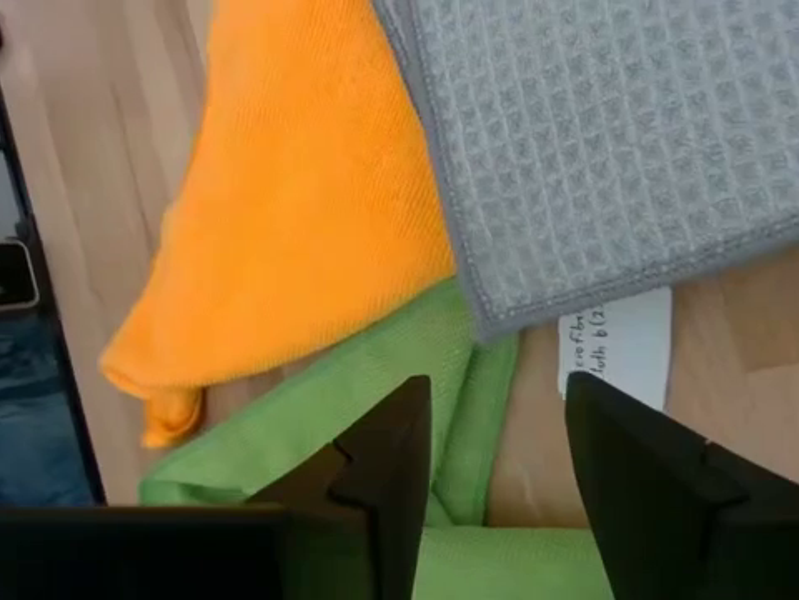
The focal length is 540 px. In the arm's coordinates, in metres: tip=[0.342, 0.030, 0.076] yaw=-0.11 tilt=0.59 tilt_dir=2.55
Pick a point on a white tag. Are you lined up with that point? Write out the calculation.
White tag: pixel (615, 344)
Going straight down, the gripper lands at: (602, 338)
Offset right in the image ≈ 0.004 m
Offset up in the image ≈ -0.002 m
Image right, in the arm's axes = (cos(yaw), sin(yaw)) = (cos(-0.11), sin(-0.11)) = (0.994, -0.110)
Image up, in the arm's axes = (-sin(yaw), cos(yaw)) = (0.110, 0.994)
Move = offset right × image right + offset up × image up = 0.004 × (0.994, -0.110) + (-0.002) × (0.110, 0.994) = (0.004, -0.002) m
New position = tip + move = (0.342, 0.030) + (0.004, -0.002) = (0.346, 0.028) m
Distance to move = √(0.004² + (-0.002)²) = 0.004 m
Lined up (within 0.02 m)? 0.004 < 0.02, so yes
